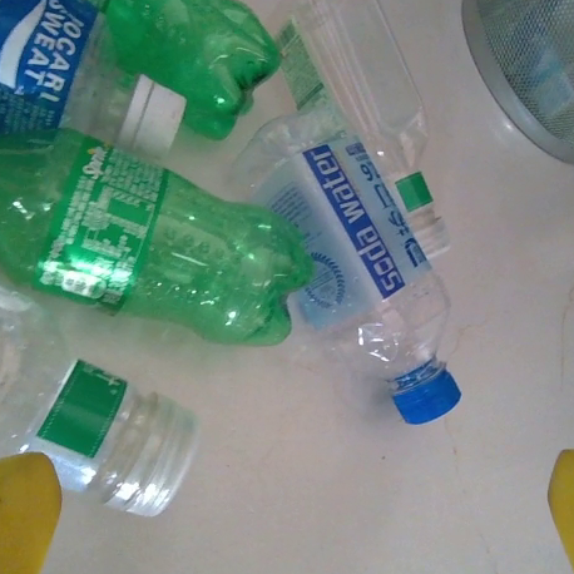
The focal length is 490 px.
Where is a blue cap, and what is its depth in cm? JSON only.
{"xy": [427, 394], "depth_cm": 23.7}
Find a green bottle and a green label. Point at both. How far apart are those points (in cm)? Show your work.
Green bottle: at (144, 238), depth: about 16.9 cm
Green label: at (82, 414), depth: about 15.3 cm
Gap across the image: about 5.8 cm
Depth gap = 16.9 - 15.3 = 1.6 cm
Total distance = sqrt(gap across the image^2 + depth gap^2) = sqrt(5.8^2 + 1.6^2) = 6.0 cm
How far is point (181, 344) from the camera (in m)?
0.225
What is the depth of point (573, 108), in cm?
39.6
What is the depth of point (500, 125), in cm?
41.6
